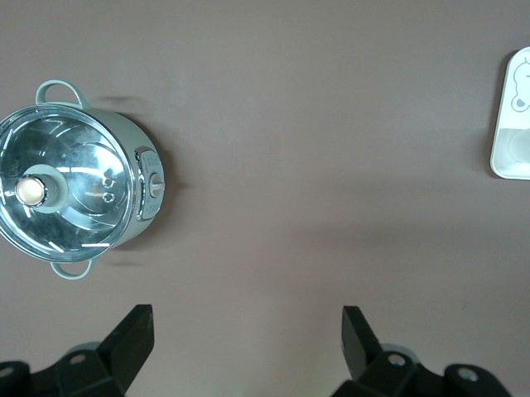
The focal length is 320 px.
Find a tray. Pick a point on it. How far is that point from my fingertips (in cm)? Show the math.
Where the fingertips would meet: pixel (247, 323), depth ≈ 16.4 cm
Tray: pixel (515, 161), depth ≈ 56.0 cm
Forward = object depth − fingertip depth = 56.0 − 16.4 = 39.6 cm
Right of the fingertips ≈ 44.7 cm
Down from the fingertips ≈ -13.3 cm
Distance = √(forward² + right² + down²) = √(39.6² + 44.7² + (-13.3)²) = 61.2 cm
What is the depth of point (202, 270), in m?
0.64
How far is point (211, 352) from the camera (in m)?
0.67
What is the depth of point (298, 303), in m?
0.64
